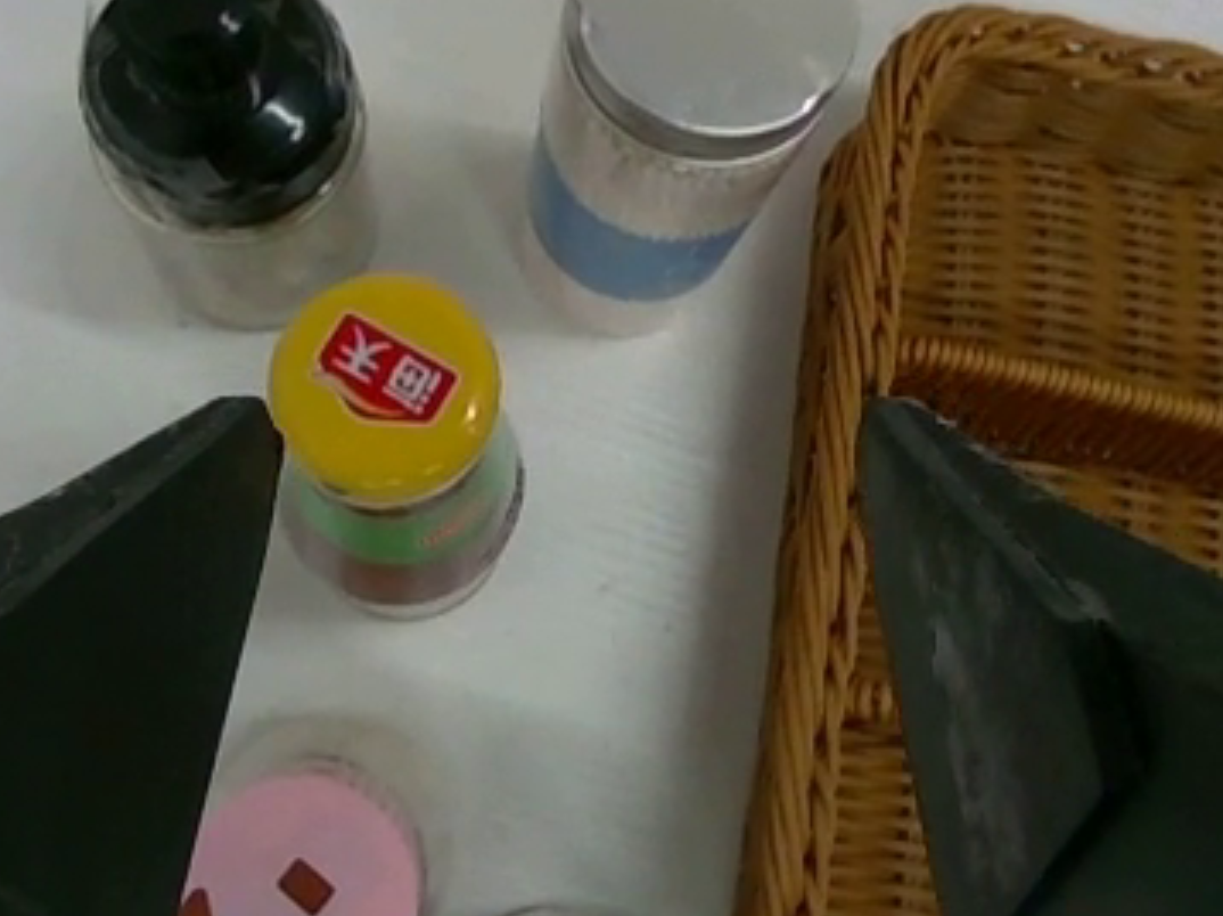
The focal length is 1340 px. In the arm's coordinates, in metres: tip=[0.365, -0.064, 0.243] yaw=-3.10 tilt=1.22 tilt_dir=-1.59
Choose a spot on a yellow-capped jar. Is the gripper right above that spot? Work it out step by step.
Yellow-capped jar: at (387, 435)
Spot straight below the gripper: (462, 601)
Offset right in the picture: about -0.019 m
Offset up in the picture: about 0.015 m
Picture right, in the arm's axes = (cos(yaw), sin(yaw)) = (cos(-3.10), sin(-3.10)) = (-0.999, -0.042)
Picture up, in the arm's axes = (-sin(yaw), cos(yaw)) = (0.042, -0.999)
Move = offset right * picture right + offset up * picture up = -0.019 * (-0.999, -0.042) + 0.015 * (0.042, -0.999) = (0.020, -0.014) m
Target = tip + move = (0.365, -0.064) + (0.020, -0.014) = (0.385, -0.078) m
Distance to move = sqrt(0.020^2 + (-0.014)^2) = 0.024 m
Lined up (within 0.02 m)? 0.024 >= 0.02, so no
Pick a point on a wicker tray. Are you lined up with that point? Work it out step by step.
Wicker tray: at (1180, 340)
Spot straight below the gripper: (462, 601)
Offset right in the picture: about 0.218 m
Offset up in the picture: about 0.083 m
Picture right, in the arm's axes = (cos(yaw), sin(yaw)) = (cos(-3.10), sin(-3.10)) = (-0.999, -0.042)
Picture up, in the arm's axes = (-sin(yaw), cos(yaw)) = (0.042, -0.999)
Move = offset right * picture right + offset up * picture up = 0.218 * (-0.999, -0.042) + 0.083 * (0.042, -0.999) = (-0.214, -0.092) m
Target = tip + move = (0.365, -0.064) + (-0.214, -0.092) = (0.151, -0.156) m
Distance to move = sqrt((-0.214)^2 + (-0.092)^2) = 0.233 m
Lined up (within 0.02 m)? 0.233 >= 0.02, so no
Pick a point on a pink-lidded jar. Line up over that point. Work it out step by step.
Pink-lidded jar: at (305, 907)
Spot straight below the gripper: (462, 601)
Offset right in the picture: about -0.031 m
Offset up in the picture: about -0.063 m
Picture right, in the arm's axes = (cos(yaw), sin(yaw)) = (cos(-3.10), sin(-3.10)) = (-0.999, -0.042)
Picture up, in the arm's axes = (-sin(yaw), cos(yaw)) = (0.042, -0.999)
Move = offset right * picture right + offset up * picture up = -0.031 * (-0.999, -0.042) + (-0.063) * (0.042, -0.999) = (0.028, 0.064) m
Target = tip + move = (0.365, -0.064) + (0.028, 0.064) = (0.393, 0.000) m
Distance to move = sqrt(0.028^2 + 0.064^2) = 0.070 m
Lined up before the move (within 0.02 m)? 0.070 >= 0.02, so no
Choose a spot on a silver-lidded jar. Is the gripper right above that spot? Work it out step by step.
Silver-lidded jar: at (702, 76)
Spot straight below the gripper: (462, 601)
Offset right in the picture: about 0.036 m
Offset up in the picture: about 0.088 m
Picture right, in the arm's axes = (cos(yaw), sin(yaw)) = (cos(-3.10), sin(-3.10)) = (-0.999, -0.042)
Picture up, in the arm's axes = (-sin(yaw), cos(yaw)) = (0.042, -0.999)
Move = offset right * picture right + offset up * picture up = 0.036 * (-0.999, -0.042) + 0.088 * (0.042, -0.999) = (-0.032, -0.089) m
Target = tip + move = (0.365, -0.064) + (-0.032, -0.089) = (0.333, -0.153) m
Distance to move = sqrt((-0.032)^2 + (-0.089)^2) = 0.095 m
Lined up (within 0.02 m)? 0.095 >= 0.02, so no
